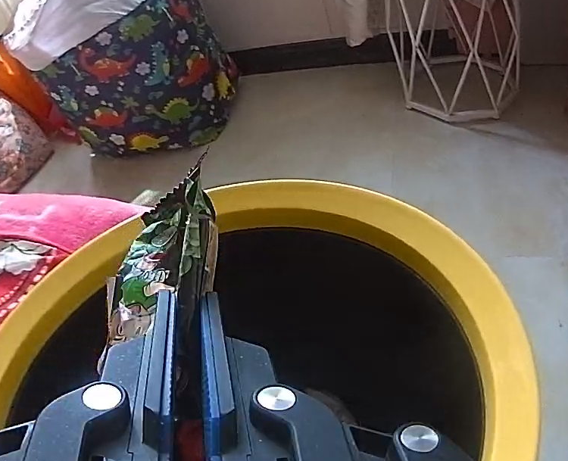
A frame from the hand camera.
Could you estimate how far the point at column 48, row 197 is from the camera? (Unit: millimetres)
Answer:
380 millimetres
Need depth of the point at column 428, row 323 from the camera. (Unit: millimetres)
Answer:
221 millimetres
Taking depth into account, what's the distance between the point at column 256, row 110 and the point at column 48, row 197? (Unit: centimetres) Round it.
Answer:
102 centimetres
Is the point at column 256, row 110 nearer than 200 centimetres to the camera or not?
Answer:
yes
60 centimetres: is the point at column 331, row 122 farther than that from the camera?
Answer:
yes
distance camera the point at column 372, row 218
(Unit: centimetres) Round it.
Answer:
24 centimetres
